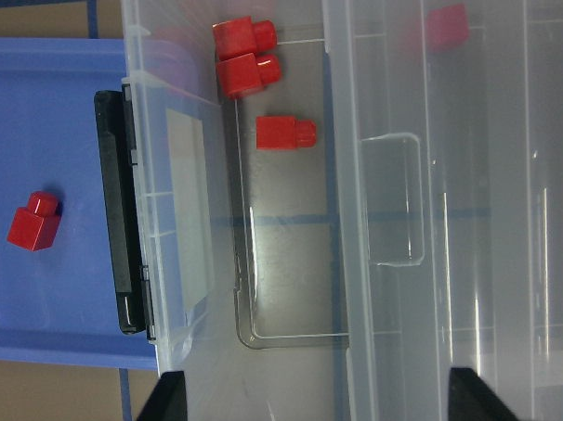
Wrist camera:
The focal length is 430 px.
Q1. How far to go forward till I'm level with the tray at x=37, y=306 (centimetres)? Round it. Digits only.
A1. 31

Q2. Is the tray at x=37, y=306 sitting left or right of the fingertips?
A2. left

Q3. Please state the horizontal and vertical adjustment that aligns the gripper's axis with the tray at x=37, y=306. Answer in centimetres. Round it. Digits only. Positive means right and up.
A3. (-29, -7)

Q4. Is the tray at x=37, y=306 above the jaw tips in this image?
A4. yes

